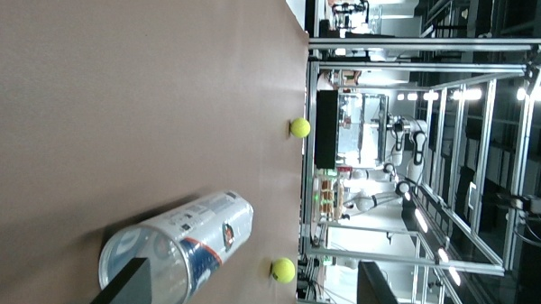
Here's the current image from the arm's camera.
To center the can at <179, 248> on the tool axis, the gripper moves 6.3 centimetres left and 2.2 centimetres down.
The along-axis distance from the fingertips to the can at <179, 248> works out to 9.7 centimetres.
